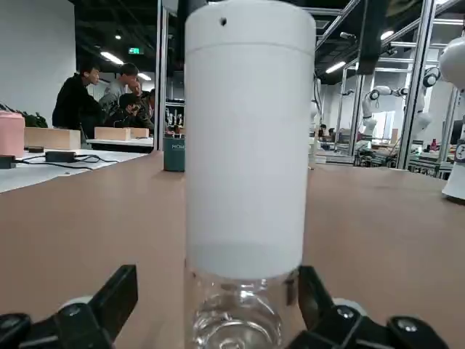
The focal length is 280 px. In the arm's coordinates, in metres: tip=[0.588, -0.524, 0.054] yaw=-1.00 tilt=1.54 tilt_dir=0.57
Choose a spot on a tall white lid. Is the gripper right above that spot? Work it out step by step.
Tall white lid: at (247, 130)
Where the gripper would land: below the picture
Error right in the picture ≈ 0.011 m
Error up in the picture ≈ -0.032 m, after correcting for the viewing angle (in raw pixels, the point is above the landing spot)
Picture right, in the arm's axes = (cos(yaw), sin(yaw)) = (cos(-1.00), sin(-1.00)) = (0.540, -0.841)
Picture up, in the arm's axes = (-sin(yaw), cos(yaw)) = (0.841, 0.540)
Move = error right * picture right + error up * picture up = 0.011 * (0.540, -0.841) + (-0.032) * (0.841, 0.540) = (-0.021, -0.027) m
Target = tip + move = (0.588, -0.524) + (-0.021, -0.027) = (0.567, -0.551) m
Length of the move = sqrt((-0.021)^2 + (-0.027)^2) = 0.034 m
Lined up (within 0.02 m)? 0.034 >= 0.02, so no
